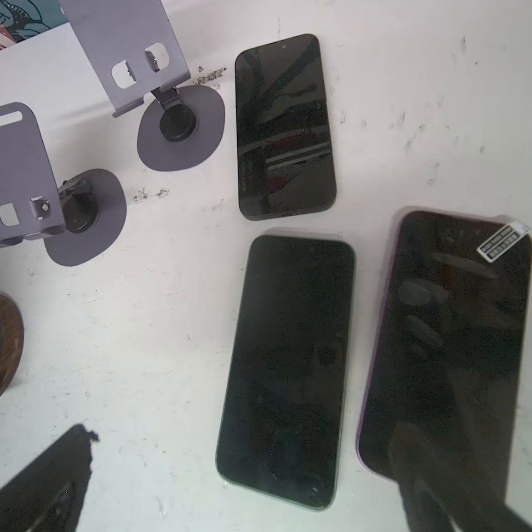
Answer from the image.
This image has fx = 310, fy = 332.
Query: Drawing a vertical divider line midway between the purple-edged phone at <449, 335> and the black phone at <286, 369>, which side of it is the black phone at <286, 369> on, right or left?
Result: left
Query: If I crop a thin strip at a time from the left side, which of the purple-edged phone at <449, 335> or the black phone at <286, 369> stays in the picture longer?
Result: the purple-edged phone
